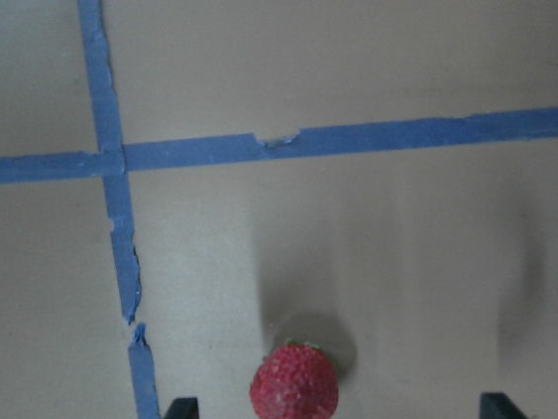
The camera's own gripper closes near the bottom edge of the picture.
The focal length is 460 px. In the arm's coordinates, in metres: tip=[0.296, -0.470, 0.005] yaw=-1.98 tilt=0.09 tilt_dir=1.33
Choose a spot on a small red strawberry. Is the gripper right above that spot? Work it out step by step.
Small red strawberry: at (294, 384)
Going straight down, the gripper lands at: (336, 406)
Gap right in the image: about -0.013 m
Gap up in the image: about 0.011 m
Image right, in the arm's axes = (cos(yaw), sin(yaw)) = (cos(-1.98), sin(-1.98)) = (-0.398, -0.917)
Image up, in the arm's axes = (-sin(yaw), cos(yaw)) = (0.917, -0.398)
Move = gap right * image right + gap up * image up = -0.013 * (-0.398, -0.917) + 0.011 * (0.917, -0.398) = (0.015, 0.008) m
Goal = tip + move = (0.296, -0.470) + (0.015, 0.008) = (0.311, -0.462) m
Length of the move = sqrt(0.015^2 + 0.008^2) = 0.017 m
Lined up (within 0.02 m)? 0.017 < 0.02, so yes
